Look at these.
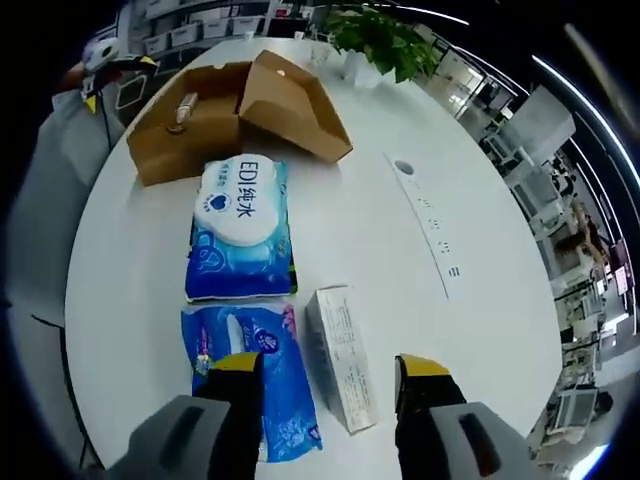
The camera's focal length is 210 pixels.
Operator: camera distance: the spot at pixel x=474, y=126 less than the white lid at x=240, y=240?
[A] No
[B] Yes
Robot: [A] No
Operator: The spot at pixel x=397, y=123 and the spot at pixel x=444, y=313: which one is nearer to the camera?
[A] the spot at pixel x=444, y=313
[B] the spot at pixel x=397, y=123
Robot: [A] the spot at pixel x=444, y=313
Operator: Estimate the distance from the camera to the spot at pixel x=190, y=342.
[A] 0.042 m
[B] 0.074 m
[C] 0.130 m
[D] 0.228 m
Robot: [C] 0.130 m
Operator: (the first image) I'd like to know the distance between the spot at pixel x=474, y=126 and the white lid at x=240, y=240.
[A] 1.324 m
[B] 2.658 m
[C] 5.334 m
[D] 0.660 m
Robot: [C] 5.334 m
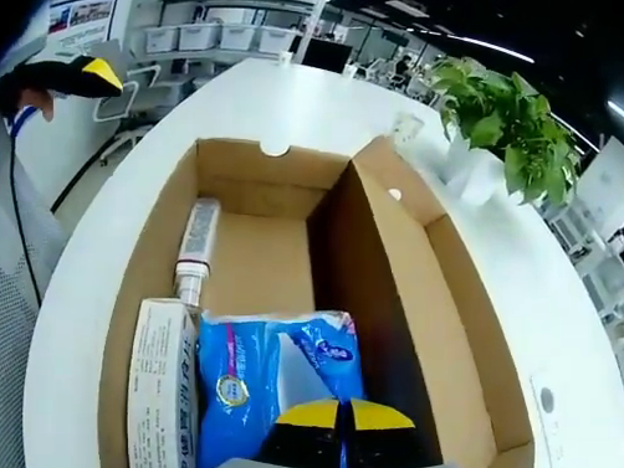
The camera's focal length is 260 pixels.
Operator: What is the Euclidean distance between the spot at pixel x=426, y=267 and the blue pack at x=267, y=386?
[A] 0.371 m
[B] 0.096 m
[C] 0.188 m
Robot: [C] 0.188 m
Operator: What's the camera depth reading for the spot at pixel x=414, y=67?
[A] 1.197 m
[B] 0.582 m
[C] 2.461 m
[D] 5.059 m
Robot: [D] 5.059 m
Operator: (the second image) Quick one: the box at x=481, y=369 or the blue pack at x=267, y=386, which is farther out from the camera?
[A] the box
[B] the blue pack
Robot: [A] the box
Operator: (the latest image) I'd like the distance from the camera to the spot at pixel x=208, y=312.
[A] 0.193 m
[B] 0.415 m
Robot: [A] 0.193 m
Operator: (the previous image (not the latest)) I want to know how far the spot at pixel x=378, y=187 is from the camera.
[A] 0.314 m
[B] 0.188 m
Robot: [A] 0.314 m
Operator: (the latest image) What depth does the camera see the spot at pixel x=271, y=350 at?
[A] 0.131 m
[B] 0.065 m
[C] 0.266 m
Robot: [A] 0.131 m
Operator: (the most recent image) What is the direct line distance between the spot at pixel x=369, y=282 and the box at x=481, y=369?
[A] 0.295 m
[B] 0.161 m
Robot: [B] 0.161 m
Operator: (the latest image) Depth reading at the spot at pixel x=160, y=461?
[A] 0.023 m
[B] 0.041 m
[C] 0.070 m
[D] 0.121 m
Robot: [C] 0.070 m
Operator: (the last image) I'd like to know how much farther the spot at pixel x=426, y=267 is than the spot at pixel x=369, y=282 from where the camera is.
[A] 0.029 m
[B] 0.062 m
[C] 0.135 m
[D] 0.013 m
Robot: [B] 0.062 m
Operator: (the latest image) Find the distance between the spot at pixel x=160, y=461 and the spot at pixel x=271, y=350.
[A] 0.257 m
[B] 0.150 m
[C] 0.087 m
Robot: [C] 0.087 m
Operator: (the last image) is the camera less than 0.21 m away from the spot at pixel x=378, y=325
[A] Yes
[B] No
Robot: [A] Yes
